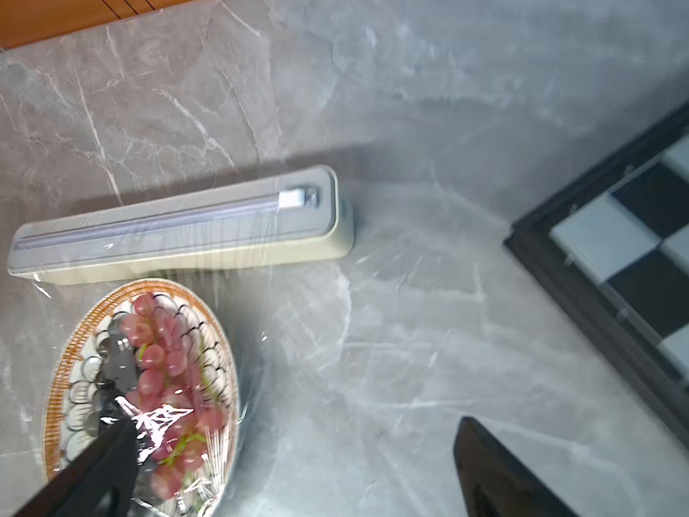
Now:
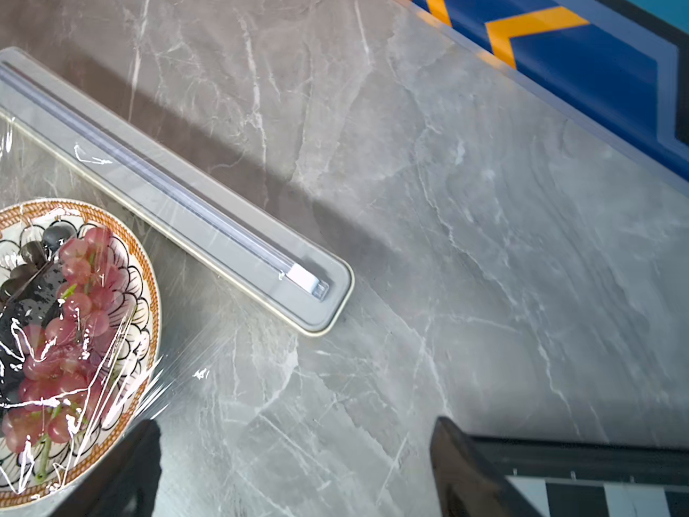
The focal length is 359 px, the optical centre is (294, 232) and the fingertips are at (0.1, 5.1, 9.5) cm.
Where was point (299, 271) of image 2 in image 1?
[285, 196]
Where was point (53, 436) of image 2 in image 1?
[190, 466]
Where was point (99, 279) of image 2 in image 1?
[162, 332]
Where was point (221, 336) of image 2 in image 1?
[279, 309]
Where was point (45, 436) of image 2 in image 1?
[186, 470]
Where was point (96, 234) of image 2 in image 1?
[142, 302]
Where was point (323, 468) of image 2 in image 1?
[423, 346]
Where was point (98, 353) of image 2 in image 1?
[191, 386]
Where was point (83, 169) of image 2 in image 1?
[102, 261]
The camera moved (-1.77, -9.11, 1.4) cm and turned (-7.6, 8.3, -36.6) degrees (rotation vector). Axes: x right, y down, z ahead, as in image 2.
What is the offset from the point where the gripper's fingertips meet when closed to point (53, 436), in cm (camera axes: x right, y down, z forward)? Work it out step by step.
Same point in image 1: (190, 466)
Lens distortion: small
With the camera's turn undone = (190, 466) rotated by (7.6, -8.3, 36.6) degrees = (32, 298)
Disparity in y = 298 − 436 = -138 px
Pixels from centre = 298 − 232 = 66 px
Depth = (focal length × move down − pixels from centre × move ahead) ÷ disparity = (359 × (-9.11) − 66 × 1.4) ÷ (-138) = (-3270.49 − 92.4) ÷ (-138) = -3362.89 ÷ (-138) = 24.4 cm
Right of the camera ≈ -16.4 cm
Down from the camera ≈ 13.0 cm
From the fingertips = (right, down, depth) − fingertips = (-16.4, 13.0, 24.4) − (0.1, 5.1, 9.5) = (-16.5, 7.9, 14.9) cm
Would closing now pinch that exact spot? no
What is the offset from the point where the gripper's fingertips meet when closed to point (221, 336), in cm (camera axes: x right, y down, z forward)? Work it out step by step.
Same point in image 1: (279, 309)
Lens distortion: small
With the camera's turn undone = (279, 309) rotated by (7.6, -8.3, 36.6) degrees = (201, 224)
Disparity in y = 224 − 336 = -112 px
Pixels from centre = 224 − 232 = -8 px
Depth = (focal length × move down − pixels from centre × move ahead) ÷ disparity = (359 × (-9.11) − (-8) × 1.4) ÷ (-112) = (-3270.49 − (-11.2)) ÷ (-112) = -3259.29 ÷ (-112) = 29.1 cm
Right of the camera ≈ -5.9 cm
Down from the camera ≈ 7.8 cm
From the fingertips = (right, down, depth) − fingertips = (-5.9, 7.8, 29.1) − (0.1, 5.1, 9.5) = (-6.0, 2.7, 19.6) cm
Would closing now pinch that exact spot? no
